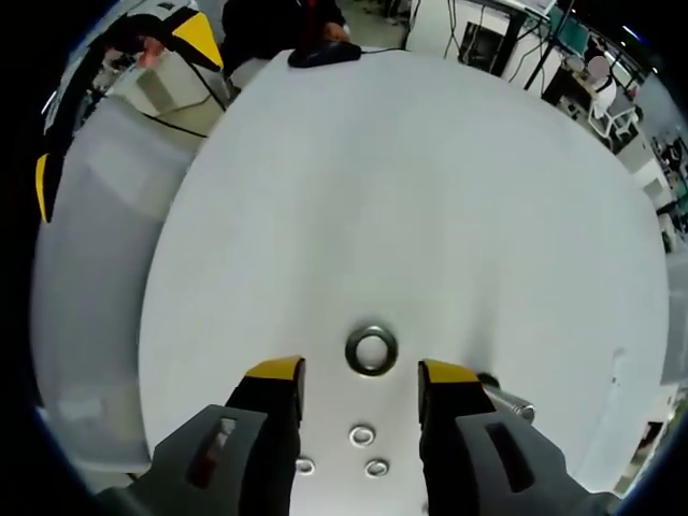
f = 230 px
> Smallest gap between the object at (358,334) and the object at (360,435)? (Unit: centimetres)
4 cm
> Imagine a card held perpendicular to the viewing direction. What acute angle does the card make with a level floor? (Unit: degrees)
16 degrees
